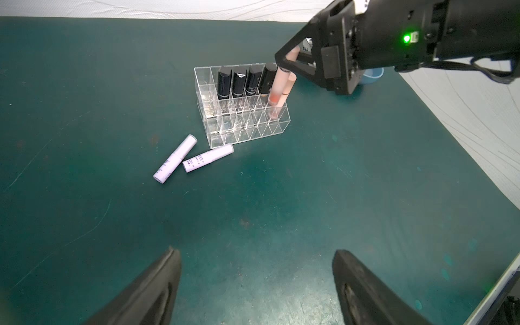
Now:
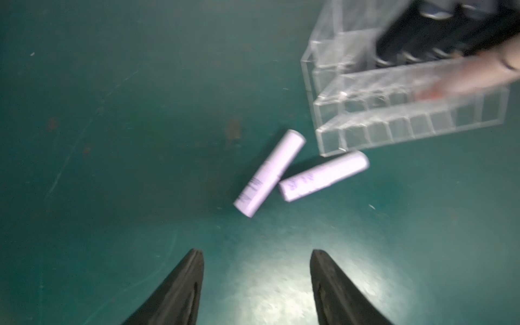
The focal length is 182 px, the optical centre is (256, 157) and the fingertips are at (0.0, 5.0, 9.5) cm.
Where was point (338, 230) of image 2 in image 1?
[222, 187]
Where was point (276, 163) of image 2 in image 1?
[179, 151]
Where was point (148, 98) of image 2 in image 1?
[95, 125]
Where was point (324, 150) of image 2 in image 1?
[211, 146]
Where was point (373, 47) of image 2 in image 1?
[218, 89]
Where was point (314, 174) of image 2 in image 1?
[202, 155]
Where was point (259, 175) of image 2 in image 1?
[169, 158]
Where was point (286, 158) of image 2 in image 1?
[186, 148]
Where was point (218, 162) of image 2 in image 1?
[143, 156]
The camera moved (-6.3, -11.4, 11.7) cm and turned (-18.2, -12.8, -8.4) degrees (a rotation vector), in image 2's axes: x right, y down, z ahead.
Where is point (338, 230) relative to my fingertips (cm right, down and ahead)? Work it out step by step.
Same point in image 1: (222, 187)
Lens distortion: small
Without the rotation = (222, 187) rotated by (18.2, 12.8, 8.4) degrees = (264, 126)
Shift in y = 126 − 230 = -104 px
Pixels from centre = 126 − 157 = -31 px
Depth = (focal length × move down − pixels from centre × move ahead) / shift = (182 × (-11.4) − (-31) × 11.7) / (-104) = (-2074.8 − (-362.7)) / (-104) = -1712.1 / (-104) = 16.5 cm
Right of the camera ≈ 7.3 cm
Down from the camera ≈ 6.2 cm
From the fingertips = (right, down, depth) − fingertips = (7.3, 6.2, 16.5) − (0.0, 5.0, 9.5) = (7.3, 1.2, 7.0) cm
Is that point where the fingertips would close? no
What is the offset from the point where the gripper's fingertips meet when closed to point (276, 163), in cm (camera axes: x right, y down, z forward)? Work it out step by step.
Same point in image 1: (179, 151)
Lens distortion: small
Without the rotation = (179, 151) rotated by (18.2, 12.8, 8.4) degrees = (226, 84)
Shift in y = 84 − 163 = -79 px
Pixels from centre = 84 − 157 = -73 px
Depth = (focal length × move down − pixels from centre × move ahead) / shift = (182 × (-11.4) − (-73) × 11.7) / (-79) = (-2074.8 − (-854.1)) / (-79) = -1220.7 / (-79) = 15.5 cm
Right of the camera = (x − centre x) × depth / focal length = (276 − 256) × 15.5 / 182 = 1.7 cm
Down from the camera = (y − centre y) × depth / focal length = (163 − 157) × 15.5 / 182 = 0.5 cm
From the fingertips = (right, down, depth) − fingertips = (1.7, 0.5, 15.5) − (0.0, 5.0, 9.5) = (1.7, -4.5, 6.0) cm
Is that point where the fingertips would close? no
